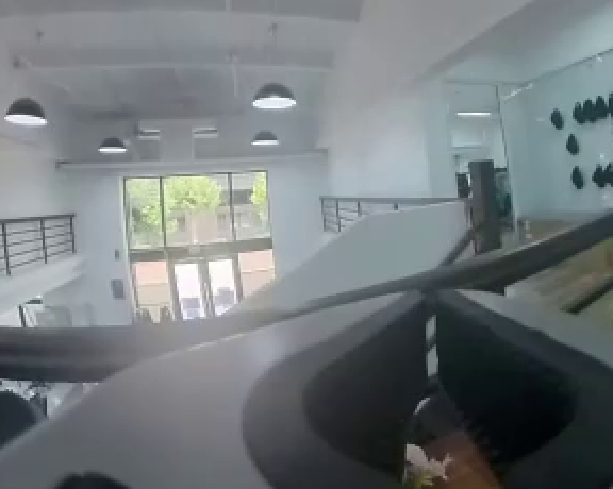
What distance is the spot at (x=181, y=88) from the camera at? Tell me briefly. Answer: It's 18.4 ft away.
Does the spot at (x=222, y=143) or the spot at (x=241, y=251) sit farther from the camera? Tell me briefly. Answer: The spot at (x=241, y=251) is farther.
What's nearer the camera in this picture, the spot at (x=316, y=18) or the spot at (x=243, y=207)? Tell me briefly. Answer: The spot at (x=316, y=18) is closer.
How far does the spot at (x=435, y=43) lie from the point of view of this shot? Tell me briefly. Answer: That's 7.0 ft.
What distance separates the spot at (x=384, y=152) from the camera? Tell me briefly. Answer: Looks like 13.3 ft.
